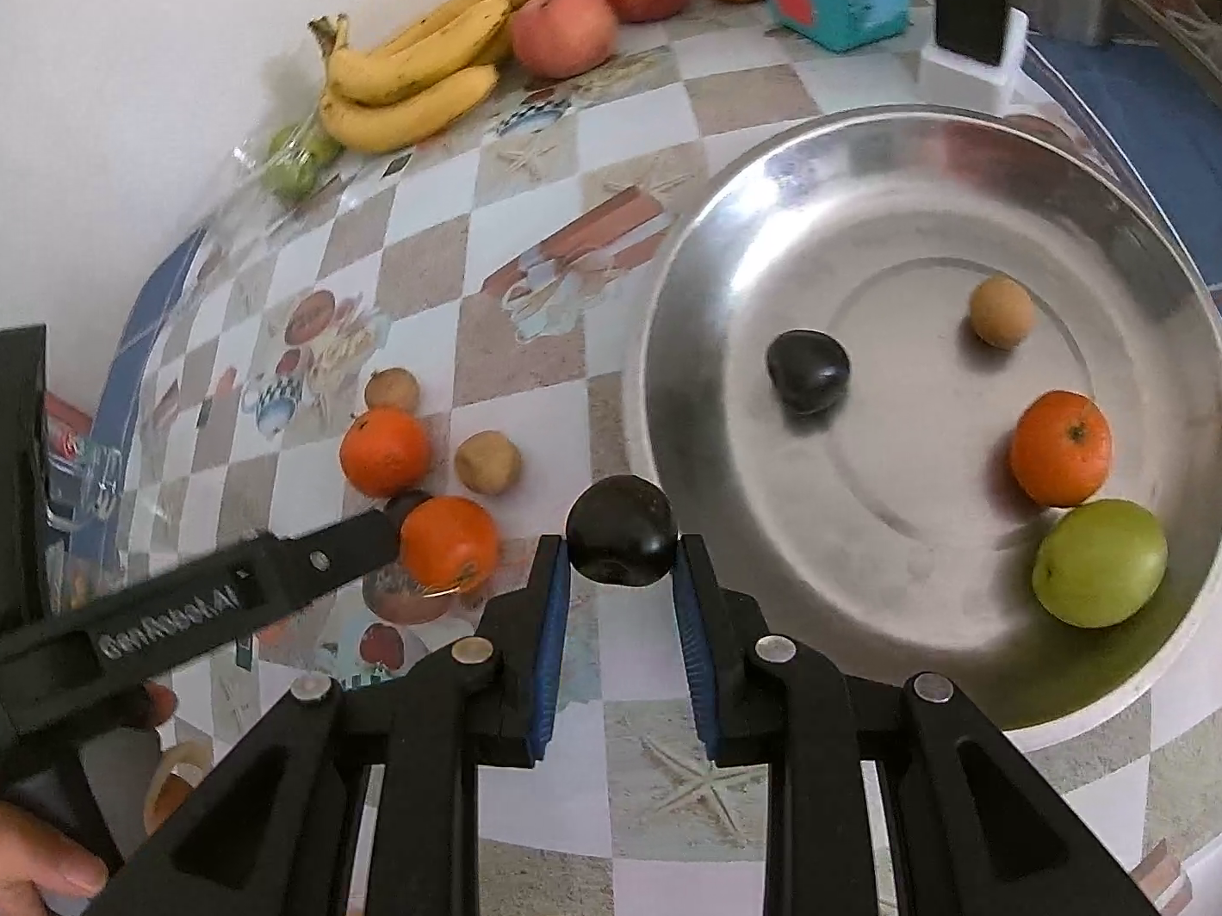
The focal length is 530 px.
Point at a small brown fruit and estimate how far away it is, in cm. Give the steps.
Location: (486, 462)
Edges: (465, 441), (511, 486)
Apparent span = sqrt((511 - 465)^2 + (486 - 441)^2) = 64 px
Physical span ≈ 2.4 cm
Distance = focal length * physical span / apparent span = 530 * 2.4 / 64 = 19.9 cm
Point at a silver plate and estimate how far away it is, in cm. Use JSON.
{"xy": [883, 536], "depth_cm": 15.2}
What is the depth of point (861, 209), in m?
0.19
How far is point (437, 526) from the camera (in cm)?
17.3
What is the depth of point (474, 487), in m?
0.19
